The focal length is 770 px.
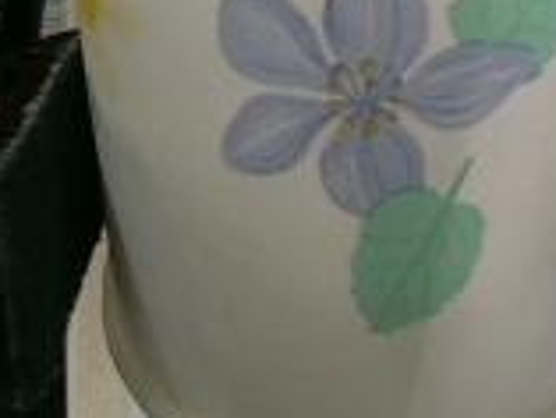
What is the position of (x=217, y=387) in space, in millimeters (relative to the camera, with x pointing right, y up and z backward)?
(-7, -20, -90)

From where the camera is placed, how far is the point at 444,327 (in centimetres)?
8.3

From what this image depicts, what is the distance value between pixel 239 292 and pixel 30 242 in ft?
0.07

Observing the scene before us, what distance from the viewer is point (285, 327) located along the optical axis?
8.4 centimetres

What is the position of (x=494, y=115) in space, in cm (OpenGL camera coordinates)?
(2.1, 0.9, -7.4)

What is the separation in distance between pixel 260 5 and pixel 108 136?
2.7 cm

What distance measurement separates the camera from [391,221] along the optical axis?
0.08 m

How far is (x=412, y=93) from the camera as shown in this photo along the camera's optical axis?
0.238ft

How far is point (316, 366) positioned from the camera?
0.278 ft

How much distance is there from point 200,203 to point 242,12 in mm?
21

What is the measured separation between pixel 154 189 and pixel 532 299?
0.141 ft

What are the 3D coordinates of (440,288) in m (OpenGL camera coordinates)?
(0.017, -0.008, -0.081)

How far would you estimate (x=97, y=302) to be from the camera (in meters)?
0.22

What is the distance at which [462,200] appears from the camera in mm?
77

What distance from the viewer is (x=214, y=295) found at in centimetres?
8.5

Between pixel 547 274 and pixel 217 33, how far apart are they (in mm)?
45

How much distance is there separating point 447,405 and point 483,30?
0.04m

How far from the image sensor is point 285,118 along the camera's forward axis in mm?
74
